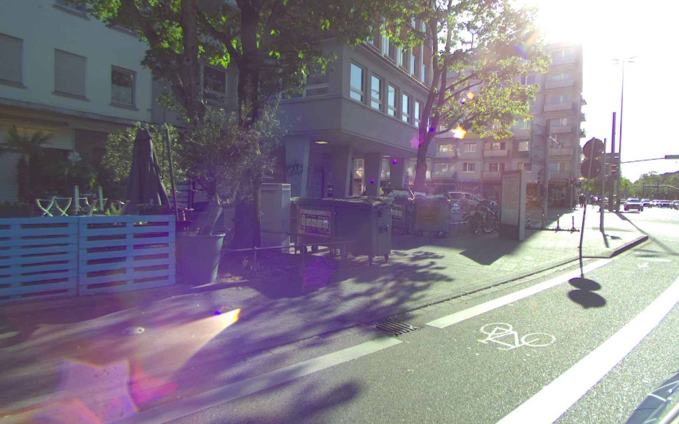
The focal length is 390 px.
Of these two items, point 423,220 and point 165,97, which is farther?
point 423,220

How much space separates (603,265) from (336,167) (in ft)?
51.7

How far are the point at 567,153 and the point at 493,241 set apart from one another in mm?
44390

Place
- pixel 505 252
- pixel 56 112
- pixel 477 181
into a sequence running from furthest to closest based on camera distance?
pixel 477 181 > pixel 56 112 > pixel 505 252

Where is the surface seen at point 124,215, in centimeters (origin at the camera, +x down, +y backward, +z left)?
(4, -545, 295)

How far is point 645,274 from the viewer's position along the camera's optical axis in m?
8.09

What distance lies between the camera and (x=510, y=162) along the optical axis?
53.7 m

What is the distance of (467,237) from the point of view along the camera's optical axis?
13.2 metres

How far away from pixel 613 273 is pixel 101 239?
30.2 ft

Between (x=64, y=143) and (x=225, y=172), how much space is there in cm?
1172

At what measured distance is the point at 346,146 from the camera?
22.5m

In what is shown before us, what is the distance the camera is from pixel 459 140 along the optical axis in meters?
56.7

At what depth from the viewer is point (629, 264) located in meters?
9.10

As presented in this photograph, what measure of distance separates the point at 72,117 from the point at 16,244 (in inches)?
460

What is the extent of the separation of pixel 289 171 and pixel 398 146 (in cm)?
720

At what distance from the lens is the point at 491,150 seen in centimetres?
5384

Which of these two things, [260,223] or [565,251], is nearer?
[260,223]

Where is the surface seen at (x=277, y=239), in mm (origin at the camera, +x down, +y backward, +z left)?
(604, -9292, 1453)

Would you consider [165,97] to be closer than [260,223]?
Yes

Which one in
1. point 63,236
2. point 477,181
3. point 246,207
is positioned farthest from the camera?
point 477,181

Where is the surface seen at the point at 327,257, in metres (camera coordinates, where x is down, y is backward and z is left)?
(0.99, -9.03, 0.26)

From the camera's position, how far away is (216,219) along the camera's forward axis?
6292 millimetres

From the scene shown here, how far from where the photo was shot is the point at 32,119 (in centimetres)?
1312
